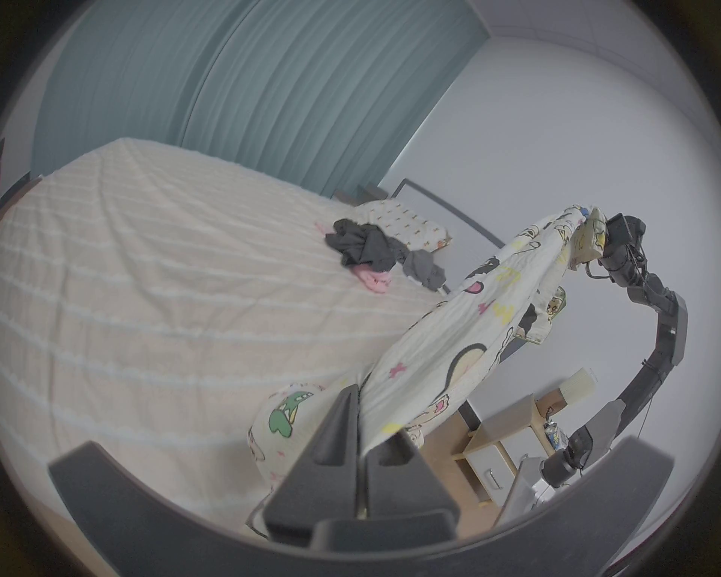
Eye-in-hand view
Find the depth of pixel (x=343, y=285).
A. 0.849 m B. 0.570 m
B
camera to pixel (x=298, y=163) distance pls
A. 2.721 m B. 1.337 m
B
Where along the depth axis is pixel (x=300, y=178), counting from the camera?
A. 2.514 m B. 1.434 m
B
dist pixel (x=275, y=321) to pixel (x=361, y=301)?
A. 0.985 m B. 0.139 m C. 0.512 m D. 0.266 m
D
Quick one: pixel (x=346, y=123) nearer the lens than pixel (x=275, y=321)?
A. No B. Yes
A
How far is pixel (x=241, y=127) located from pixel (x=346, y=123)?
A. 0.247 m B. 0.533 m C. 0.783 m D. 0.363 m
C
